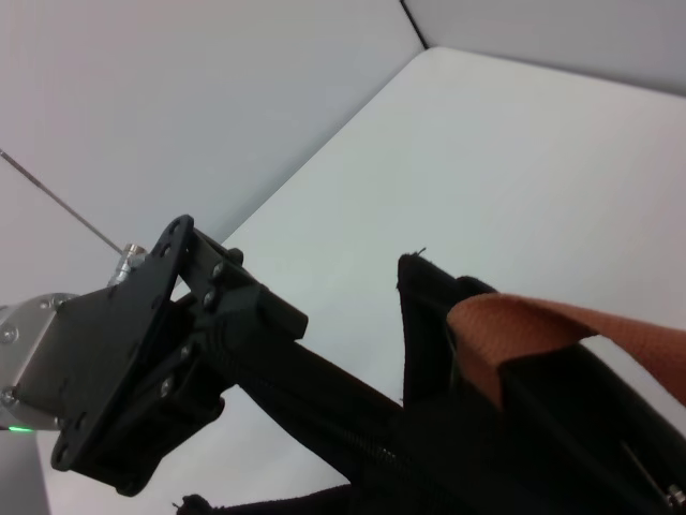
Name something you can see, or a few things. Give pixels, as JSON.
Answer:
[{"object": "bag", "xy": [370, 435]}]

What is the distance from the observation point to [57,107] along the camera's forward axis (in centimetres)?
60.0

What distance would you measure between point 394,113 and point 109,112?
0.28m

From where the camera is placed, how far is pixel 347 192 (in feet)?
2.11

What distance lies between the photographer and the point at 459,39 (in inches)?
27.46

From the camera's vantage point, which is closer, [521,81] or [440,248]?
[440,248]

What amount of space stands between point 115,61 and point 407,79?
304 millimetres

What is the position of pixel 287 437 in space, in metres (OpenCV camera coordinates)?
(-0.047, 0.133, 0.486)

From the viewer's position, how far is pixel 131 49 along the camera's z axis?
613mm

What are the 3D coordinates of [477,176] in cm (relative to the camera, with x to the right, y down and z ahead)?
(10.8, -7.0, 55.3)

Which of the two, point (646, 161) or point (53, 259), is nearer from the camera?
point (646, 161)

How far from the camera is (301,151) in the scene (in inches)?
29.46

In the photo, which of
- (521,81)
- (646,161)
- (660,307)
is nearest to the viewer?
(660,307)

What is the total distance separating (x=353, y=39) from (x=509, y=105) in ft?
0.73

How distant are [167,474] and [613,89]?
47.6cm

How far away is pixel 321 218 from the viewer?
0.64m

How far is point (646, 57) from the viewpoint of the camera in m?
0.49

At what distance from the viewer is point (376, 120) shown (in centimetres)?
70.0
